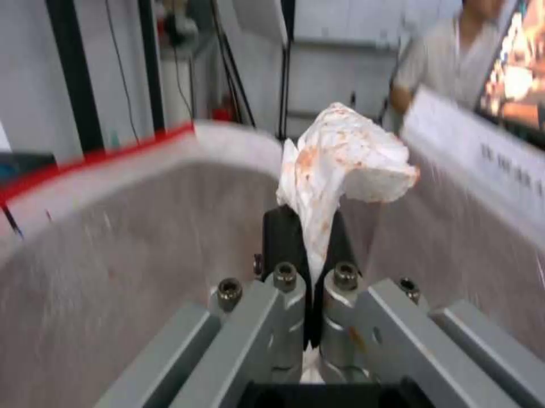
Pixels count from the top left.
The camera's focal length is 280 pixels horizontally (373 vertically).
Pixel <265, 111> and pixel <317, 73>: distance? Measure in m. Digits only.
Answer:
0.68
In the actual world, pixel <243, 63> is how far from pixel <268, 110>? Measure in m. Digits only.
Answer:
0.49
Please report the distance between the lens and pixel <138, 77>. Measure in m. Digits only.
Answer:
1.14
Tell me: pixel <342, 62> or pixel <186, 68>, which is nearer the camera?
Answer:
pixel <186, 68>
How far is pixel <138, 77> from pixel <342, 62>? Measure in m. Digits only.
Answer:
2.57
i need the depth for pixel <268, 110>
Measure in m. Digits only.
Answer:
3.27
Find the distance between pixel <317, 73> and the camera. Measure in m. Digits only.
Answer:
3.19
